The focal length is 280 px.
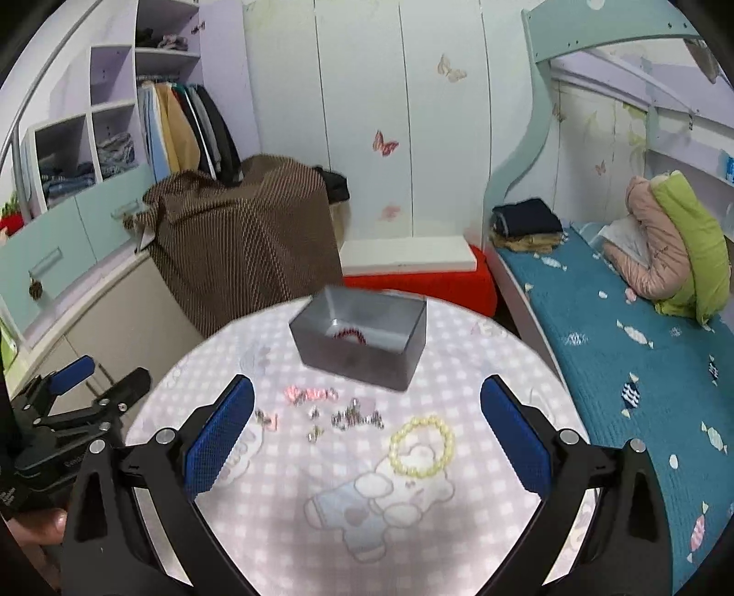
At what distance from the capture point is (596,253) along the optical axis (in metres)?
1.048

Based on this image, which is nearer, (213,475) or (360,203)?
(213,475)

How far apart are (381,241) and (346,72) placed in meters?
0.892

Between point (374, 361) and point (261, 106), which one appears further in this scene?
point (261, 106)

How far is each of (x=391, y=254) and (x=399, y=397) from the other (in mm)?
1057

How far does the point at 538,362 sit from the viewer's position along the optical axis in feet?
1.007

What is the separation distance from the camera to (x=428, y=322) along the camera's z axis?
1.326ft

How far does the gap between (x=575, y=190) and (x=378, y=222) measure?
1.137m

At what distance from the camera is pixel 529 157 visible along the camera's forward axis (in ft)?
3.644

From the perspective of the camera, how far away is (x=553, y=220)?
1044 mm

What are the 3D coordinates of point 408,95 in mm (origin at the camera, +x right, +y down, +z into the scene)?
(195, -939, 1057)

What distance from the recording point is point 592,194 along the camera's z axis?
3.733 feet

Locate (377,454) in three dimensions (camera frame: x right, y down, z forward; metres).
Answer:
(0.010, 0.153, 0.248)

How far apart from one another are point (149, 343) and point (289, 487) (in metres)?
0.825

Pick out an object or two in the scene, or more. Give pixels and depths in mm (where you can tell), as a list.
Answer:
- round checked table (320, 527): 186 mm
- pink chain (309, 394)
- teal cover (619, 348)
- pale yellow bead bracelet (422, 444)
- dark red bead bracelet (350, 334)

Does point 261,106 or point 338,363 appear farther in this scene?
point 261,106

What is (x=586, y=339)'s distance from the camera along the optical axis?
0.656 meters

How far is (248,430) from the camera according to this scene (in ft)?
0.915
